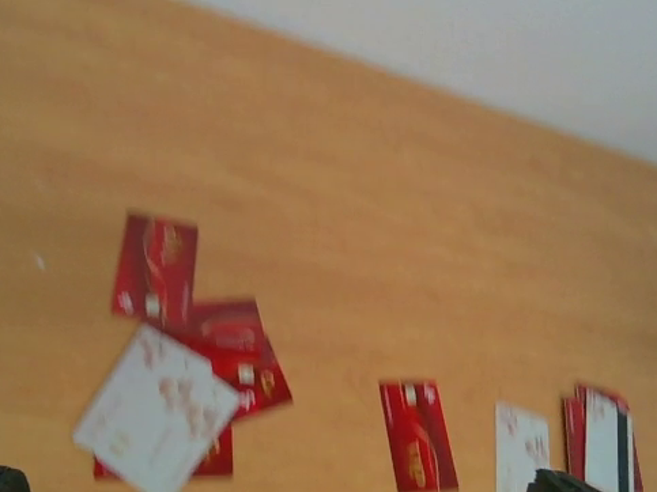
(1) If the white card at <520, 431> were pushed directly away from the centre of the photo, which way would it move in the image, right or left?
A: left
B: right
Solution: B
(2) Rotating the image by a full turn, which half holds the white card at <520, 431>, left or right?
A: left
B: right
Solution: B
